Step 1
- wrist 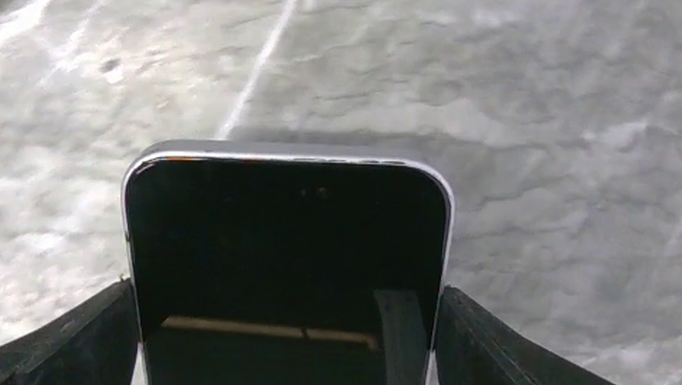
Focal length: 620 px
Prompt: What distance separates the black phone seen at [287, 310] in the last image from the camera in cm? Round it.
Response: 14 centimeters

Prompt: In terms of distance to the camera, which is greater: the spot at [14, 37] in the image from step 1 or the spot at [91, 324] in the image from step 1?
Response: the spot at [14, 37] in the image from step 1

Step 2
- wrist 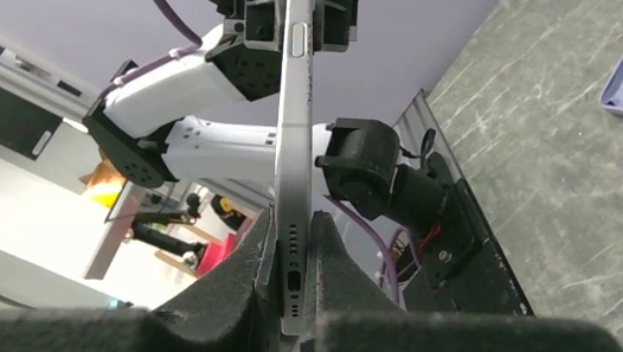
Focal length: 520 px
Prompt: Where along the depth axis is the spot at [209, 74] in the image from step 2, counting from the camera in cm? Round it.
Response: 45 centimeters

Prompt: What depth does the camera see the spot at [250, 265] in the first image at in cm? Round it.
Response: 14 centimeters

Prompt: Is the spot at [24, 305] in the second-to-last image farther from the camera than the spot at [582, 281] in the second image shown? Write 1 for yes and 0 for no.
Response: 0

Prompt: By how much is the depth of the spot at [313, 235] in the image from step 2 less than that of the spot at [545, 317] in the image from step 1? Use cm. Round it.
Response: 6 centimeters

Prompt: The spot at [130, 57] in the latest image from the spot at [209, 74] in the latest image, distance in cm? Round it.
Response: 45 centimeters

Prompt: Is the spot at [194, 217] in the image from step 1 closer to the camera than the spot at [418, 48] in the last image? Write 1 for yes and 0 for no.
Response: 1

